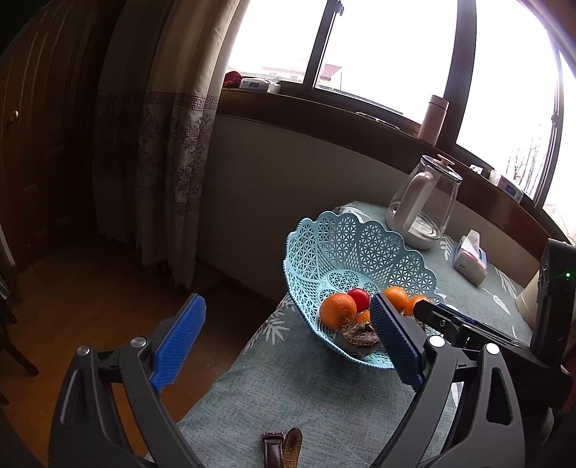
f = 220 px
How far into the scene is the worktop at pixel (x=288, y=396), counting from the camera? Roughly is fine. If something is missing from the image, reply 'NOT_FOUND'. 15 cm.
